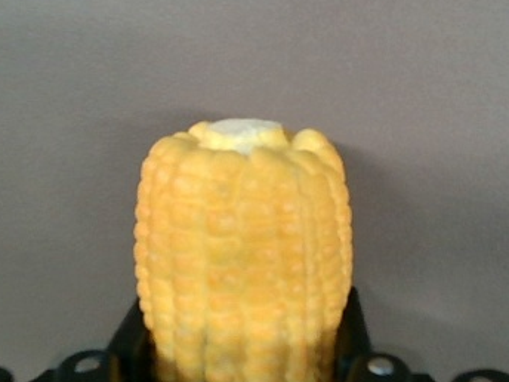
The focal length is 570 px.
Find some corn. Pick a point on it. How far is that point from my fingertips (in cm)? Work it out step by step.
Where the fingertips would meet: at (253, 319), depth ~ 16.4 cm
Corn: at (243, 208), depth ~ 12.1 cm
Ahead = object depth - fingertip depth = 12.1 - 16.4 = -4.3 cm
Right of the fingertips ~ 0.1 cm
Down from the fingertips ~ -3.9 cm
Total distance = sqrt(ahead**2 + right**2 + down**2) = sqrt((-4.3)**2 + 0.1**2 + (-3.9)**2) = 5.8 cm
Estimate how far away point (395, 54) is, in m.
0.158
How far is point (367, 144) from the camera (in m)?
0.162
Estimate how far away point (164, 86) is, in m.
0.162
